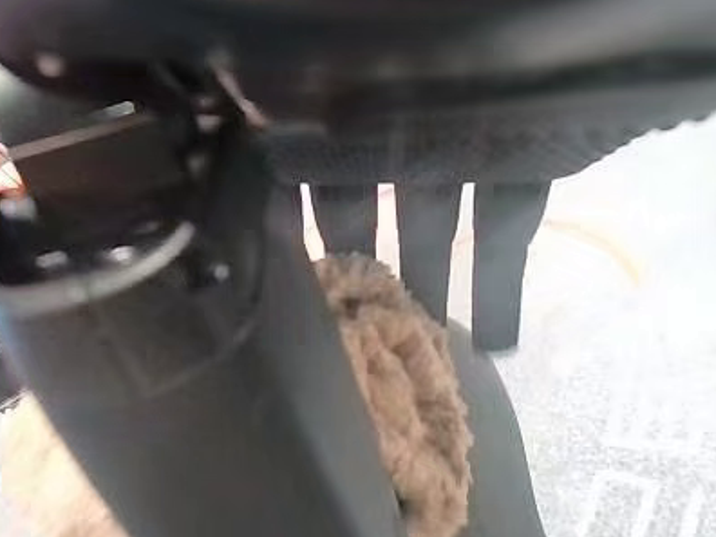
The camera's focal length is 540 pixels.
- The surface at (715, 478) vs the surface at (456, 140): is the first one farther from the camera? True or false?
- true
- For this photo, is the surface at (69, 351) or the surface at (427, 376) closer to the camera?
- the surface at (69, 351)
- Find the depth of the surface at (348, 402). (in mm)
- approx. 72 mm
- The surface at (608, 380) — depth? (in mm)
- approx. 568 mm
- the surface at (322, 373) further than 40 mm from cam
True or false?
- true
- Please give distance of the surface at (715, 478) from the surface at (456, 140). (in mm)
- approx. 516 mm
